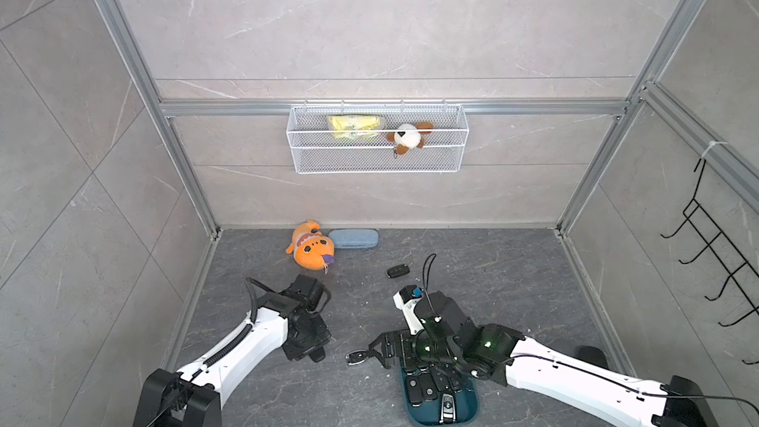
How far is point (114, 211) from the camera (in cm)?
80.6
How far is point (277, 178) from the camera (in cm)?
113.0
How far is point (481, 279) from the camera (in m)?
1.101
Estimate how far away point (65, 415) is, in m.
0.688
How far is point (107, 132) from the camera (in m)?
0.794
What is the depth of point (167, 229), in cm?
101.6
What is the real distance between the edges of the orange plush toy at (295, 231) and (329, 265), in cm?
15.2
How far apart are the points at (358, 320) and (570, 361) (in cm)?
59.3
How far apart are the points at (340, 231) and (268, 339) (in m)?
0.677
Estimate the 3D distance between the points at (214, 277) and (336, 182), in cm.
46.9
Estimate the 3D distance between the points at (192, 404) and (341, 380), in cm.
51.1
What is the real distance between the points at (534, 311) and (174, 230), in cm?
103.3
